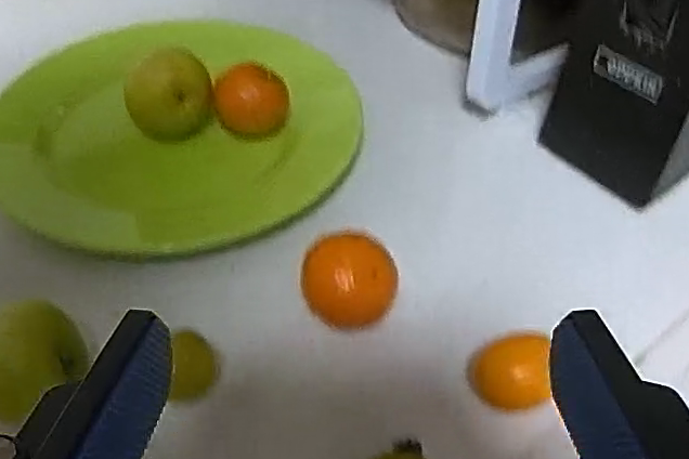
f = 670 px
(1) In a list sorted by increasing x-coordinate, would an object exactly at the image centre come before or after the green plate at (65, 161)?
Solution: After.
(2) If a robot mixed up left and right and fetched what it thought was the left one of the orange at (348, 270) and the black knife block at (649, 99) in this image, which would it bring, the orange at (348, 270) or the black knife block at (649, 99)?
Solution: The black knife block.
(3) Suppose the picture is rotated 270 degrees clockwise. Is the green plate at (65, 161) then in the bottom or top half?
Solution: Bottom.
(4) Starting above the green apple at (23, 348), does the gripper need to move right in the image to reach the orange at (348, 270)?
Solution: Yes.
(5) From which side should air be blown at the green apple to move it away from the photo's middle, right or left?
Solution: Right.
